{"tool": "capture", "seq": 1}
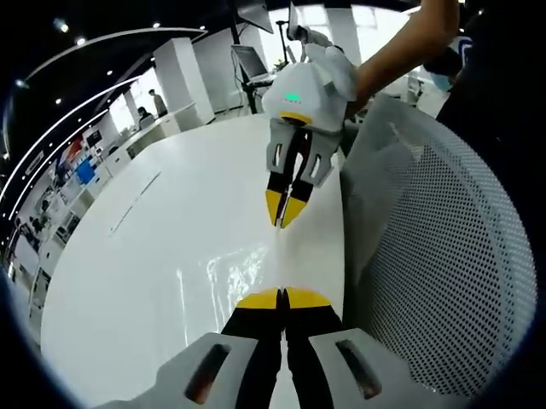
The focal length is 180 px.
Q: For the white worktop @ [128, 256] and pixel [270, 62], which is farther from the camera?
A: pixel [270, 62]
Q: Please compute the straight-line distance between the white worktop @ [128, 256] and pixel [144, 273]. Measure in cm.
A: approximately 9 cm
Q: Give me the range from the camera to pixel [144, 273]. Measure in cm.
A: approximately 25 cm
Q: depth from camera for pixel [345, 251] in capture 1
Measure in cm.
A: approximately 23 cm
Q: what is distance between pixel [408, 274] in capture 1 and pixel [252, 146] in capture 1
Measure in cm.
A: approximately 48 cm
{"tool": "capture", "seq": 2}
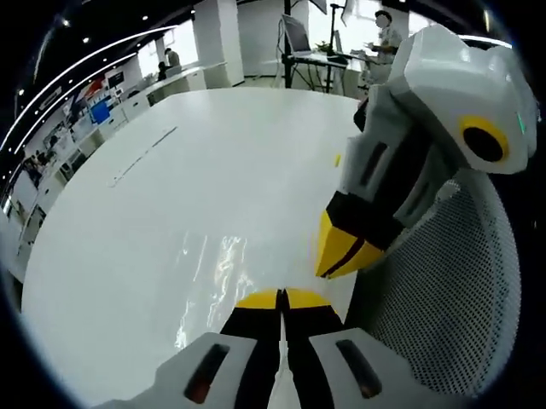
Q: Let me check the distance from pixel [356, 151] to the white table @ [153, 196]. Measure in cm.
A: approximately 36 cm
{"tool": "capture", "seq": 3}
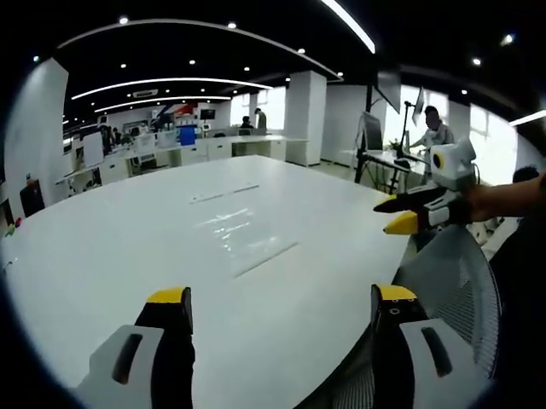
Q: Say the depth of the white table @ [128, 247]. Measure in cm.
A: approximately 31 cm
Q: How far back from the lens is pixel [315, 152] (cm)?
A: approximately 484 cm
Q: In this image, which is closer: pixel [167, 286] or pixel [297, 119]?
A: pixel [167, 286]
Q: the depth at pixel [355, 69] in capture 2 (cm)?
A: approximately 144 cm
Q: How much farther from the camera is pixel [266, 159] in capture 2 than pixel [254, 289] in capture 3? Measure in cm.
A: 7 cm
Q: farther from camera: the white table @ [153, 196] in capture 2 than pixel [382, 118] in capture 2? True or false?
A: true
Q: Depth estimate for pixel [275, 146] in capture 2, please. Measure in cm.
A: approximately 37 cm
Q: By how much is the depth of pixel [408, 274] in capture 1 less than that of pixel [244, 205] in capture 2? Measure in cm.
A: 15 cm
